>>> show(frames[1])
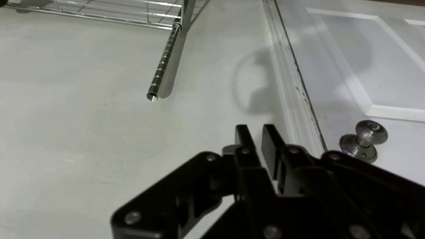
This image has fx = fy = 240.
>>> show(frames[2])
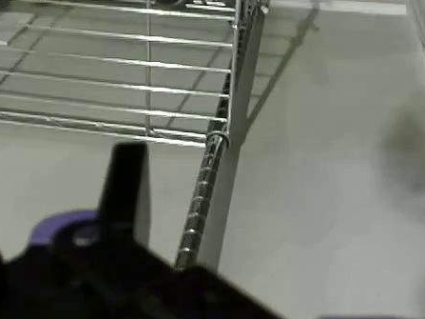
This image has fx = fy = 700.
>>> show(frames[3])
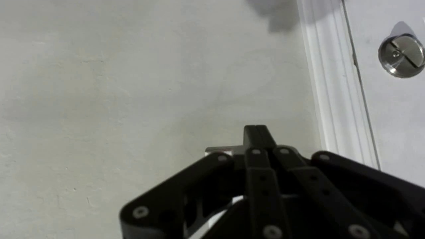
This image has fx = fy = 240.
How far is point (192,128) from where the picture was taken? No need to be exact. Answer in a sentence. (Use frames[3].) Relative to the camera, point (192,128) sits at a depth of 32 centimeters.
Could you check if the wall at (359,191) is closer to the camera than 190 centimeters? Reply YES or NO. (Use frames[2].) YES
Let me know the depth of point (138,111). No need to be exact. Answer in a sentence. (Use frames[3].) The distance between the lens and point (138,111) is 33 centimeters.
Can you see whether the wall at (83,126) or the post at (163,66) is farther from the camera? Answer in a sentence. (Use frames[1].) Between the wall at (83,126) and the post at (163,66), the more distant from the lens is the post.
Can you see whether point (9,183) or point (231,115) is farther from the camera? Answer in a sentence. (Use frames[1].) Of point (9,183) and point (231,115), the more distant from the viewpoint is point (231,115).
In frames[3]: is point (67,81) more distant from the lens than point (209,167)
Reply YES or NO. YES
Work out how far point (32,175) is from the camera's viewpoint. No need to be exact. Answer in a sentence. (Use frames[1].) The camera is separated from point (32,175) by 37 centimeters.
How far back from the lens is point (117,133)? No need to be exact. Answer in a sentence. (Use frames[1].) Point (117,133) sits 44 centimeters from the camera.
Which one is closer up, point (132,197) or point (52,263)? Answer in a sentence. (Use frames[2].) The nearer to the camera, of point (132,197) and point (52,263), is point (52,263).
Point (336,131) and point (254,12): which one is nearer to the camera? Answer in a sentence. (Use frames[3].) Between point (254,12) and point (336,131), the nearer to the camera turns out to be point (336,131).
